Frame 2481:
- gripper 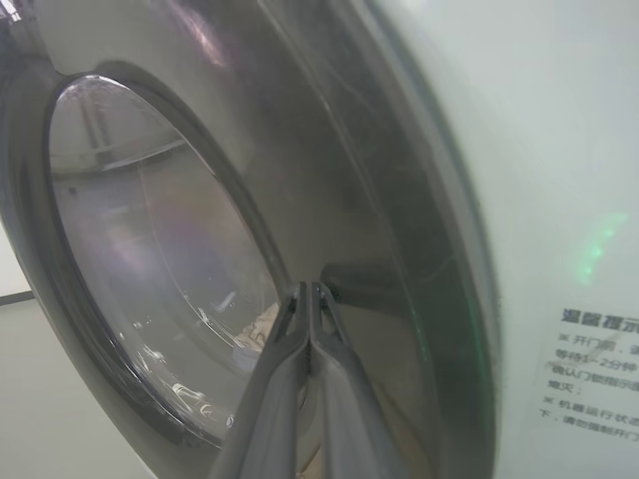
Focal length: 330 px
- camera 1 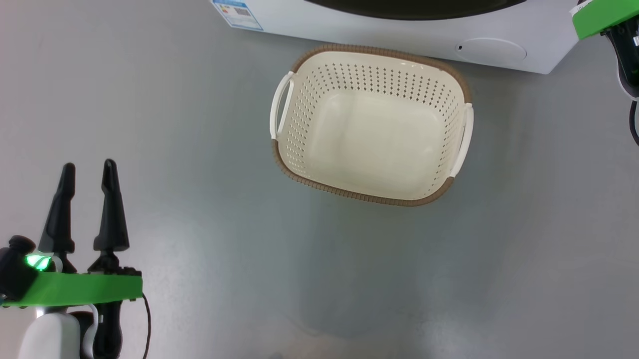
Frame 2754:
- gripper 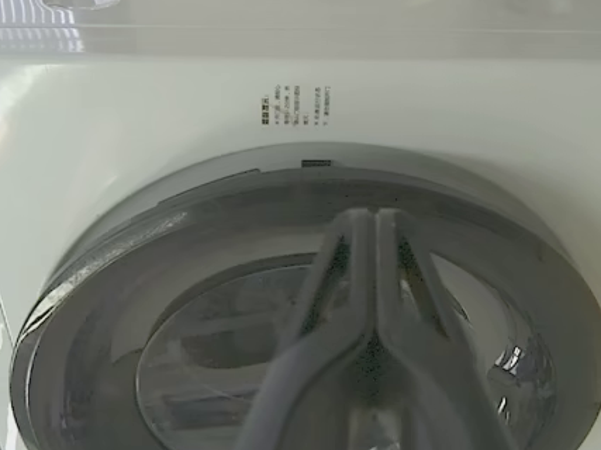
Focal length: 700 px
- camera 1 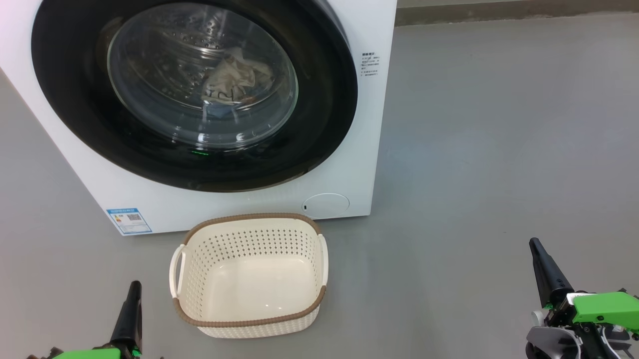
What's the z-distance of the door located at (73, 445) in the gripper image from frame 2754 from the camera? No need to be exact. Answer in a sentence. The door located at (73, 445) in the gripper image from frame 2754 lies at roughly 599 millimeters from the camera.
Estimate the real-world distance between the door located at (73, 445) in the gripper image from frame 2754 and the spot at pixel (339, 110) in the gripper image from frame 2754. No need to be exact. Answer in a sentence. The door located at (73, 445) in the gripper image from frame 2754 and the spot at pixel (339, 110) in the gripper image from frame 2754 sit about 361 millimeters from each other.
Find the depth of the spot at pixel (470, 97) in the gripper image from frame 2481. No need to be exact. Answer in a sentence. The camera is separated from the spot at pixel (470, 97) in the gripper image from frame 2481 by 99 millimeters.
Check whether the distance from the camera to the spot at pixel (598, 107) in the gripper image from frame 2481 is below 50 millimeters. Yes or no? No.
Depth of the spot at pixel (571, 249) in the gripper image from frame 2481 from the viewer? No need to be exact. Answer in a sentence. Seen from the camera, the spot at pixel (571, 249) in the gripper image from frame 2481 lies at a depth of 97 millimeters.
